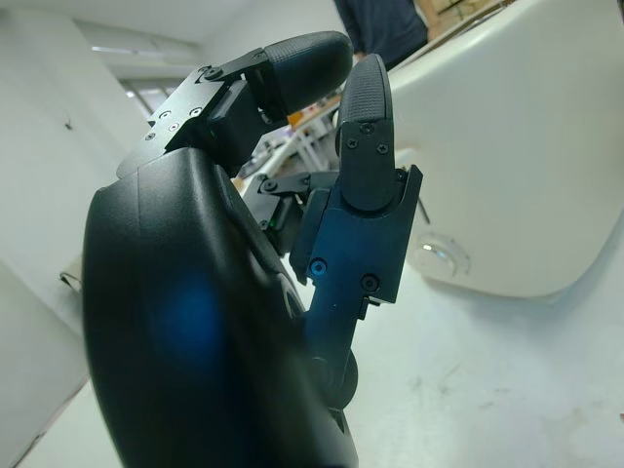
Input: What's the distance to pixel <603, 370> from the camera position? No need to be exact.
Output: ~6 in
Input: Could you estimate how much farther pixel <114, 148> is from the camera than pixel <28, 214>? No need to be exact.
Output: ~26 in
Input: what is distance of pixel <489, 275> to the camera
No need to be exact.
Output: ~8 in
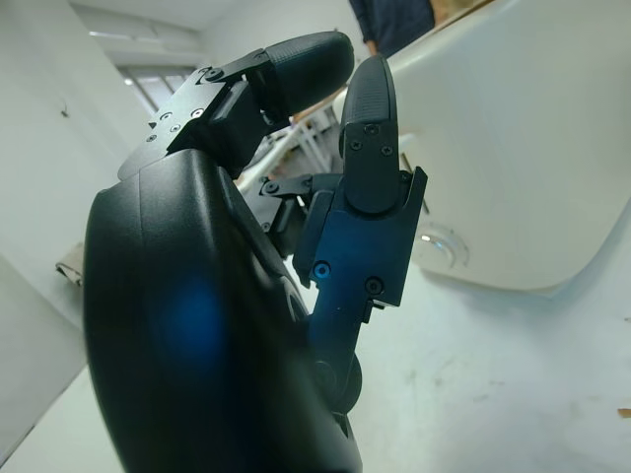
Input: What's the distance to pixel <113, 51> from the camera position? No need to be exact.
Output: ~112 in
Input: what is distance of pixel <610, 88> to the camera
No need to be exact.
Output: ~6 in
